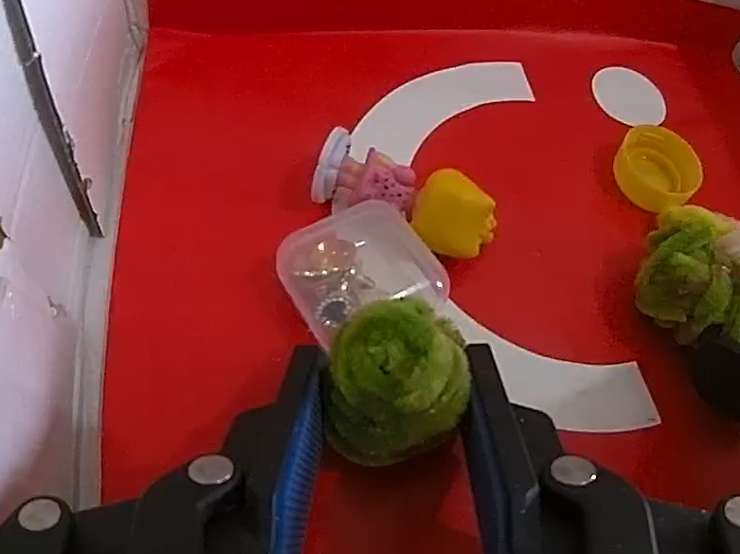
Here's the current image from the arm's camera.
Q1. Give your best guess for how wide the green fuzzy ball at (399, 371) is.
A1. 0.026 m

